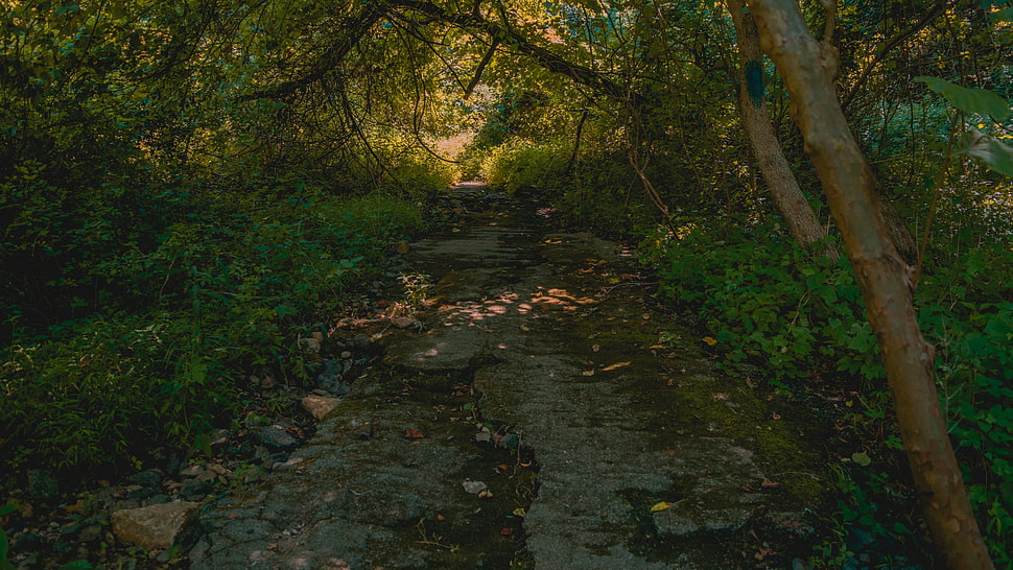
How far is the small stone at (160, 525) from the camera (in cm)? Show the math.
Edge pixels: (111, 522), (198, 510)
True size: about 33.7 cm
Size in the image = sqrt((198 - 111)^2 + (522 - 510)^2) = 88 px
Focal length: about 570 px
Depth = focal length * true size / size in the image = 570 * 33.7 / 88 = 218.3 cm
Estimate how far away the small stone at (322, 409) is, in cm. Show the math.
Edge pixels: (300, 399), (340, 403)
True size: about 23.1 cm
Size in the image = sqrt((340 - 300)^2 + (403 - 399)^2) = 40 px
Depth = focal length * true size / size in the image = 570 * 23.1 / 40 = 329.2 cm
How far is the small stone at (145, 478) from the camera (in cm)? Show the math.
Edge pixels: (128, 478), (163, 478)
True size: about 15.7 cm
Size in the image = 163 - 128 = 35 px
Depth = focal length * true size / size in the image = 570 * 15.7 / 35 = 255.7 cm
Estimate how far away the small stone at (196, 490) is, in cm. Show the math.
Edge pixels: (179, 493), (209, 481)
True size: about 14.4 cm
Size in the image = sqrt((209 - 179)^2 + (493 - 481)^2) = 32 px
Depth = focal length * true size / size in the image = 570 * 14.4 / 32 = 256.5 cm
